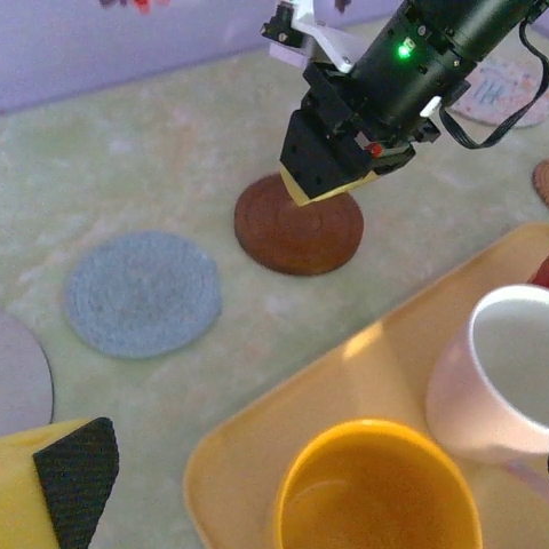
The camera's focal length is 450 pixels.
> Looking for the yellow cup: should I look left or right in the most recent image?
right
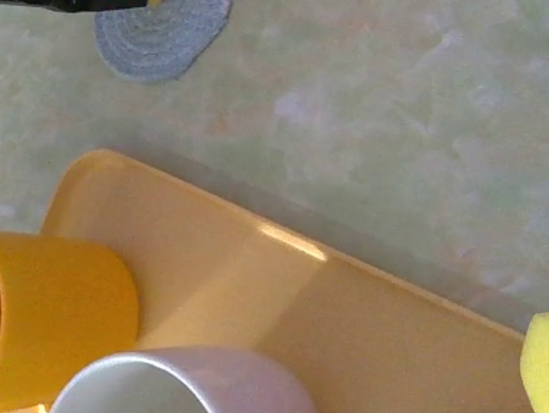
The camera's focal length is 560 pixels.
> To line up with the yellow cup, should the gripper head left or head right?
left
